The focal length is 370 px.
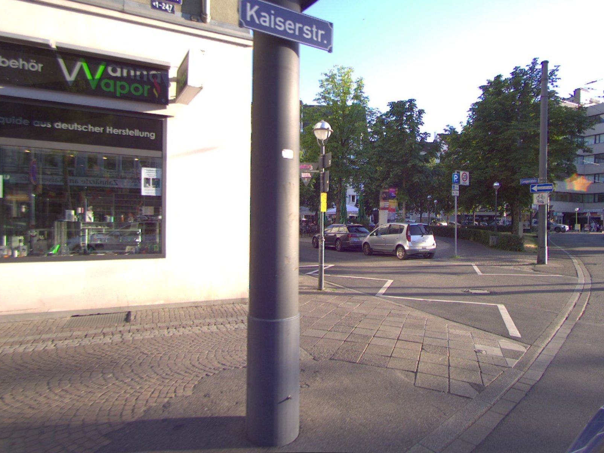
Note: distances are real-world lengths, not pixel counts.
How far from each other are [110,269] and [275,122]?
4.43 m

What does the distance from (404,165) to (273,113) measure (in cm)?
1853

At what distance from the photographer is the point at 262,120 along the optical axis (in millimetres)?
2543

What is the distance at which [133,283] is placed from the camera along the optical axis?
5910 millimetres

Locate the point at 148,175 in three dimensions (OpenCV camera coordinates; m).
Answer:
(-2.43, -0.78, 6.00)

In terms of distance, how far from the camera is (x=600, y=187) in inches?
2941

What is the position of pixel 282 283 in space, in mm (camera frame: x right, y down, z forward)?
(-452, 1315, 9008)

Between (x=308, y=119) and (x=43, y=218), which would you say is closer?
(x=308, y=119)

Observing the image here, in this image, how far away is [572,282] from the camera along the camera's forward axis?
955cm

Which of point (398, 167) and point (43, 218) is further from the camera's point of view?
point (398, 167)

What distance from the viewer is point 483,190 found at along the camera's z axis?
2775 cm

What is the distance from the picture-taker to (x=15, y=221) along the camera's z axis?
990cm

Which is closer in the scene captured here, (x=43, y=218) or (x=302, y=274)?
(x=302, y=274)

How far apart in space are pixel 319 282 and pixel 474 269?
21.6 feet

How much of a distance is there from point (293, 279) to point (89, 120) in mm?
5775

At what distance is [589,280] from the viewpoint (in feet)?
32.4

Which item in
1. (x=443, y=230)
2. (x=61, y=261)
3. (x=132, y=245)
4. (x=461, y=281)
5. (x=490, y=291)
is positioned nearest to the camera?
(x=61, y=261)

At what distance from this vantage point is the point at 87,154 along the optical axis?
627cm

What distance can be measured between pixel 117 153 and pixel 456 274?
972 cm

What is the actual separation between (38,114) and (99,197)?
6081mm

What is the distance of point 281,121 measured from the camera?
101 inches

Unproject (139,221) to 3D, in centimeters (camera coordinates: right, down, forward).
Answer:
(-265, -8, 620)

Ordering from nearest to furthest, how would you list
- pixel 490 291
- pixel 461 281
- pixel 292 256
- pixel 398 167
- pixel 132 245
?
pixel 132 245
pixel 490 291
pixel 461 281
pixel 292 256
pixel 398 167
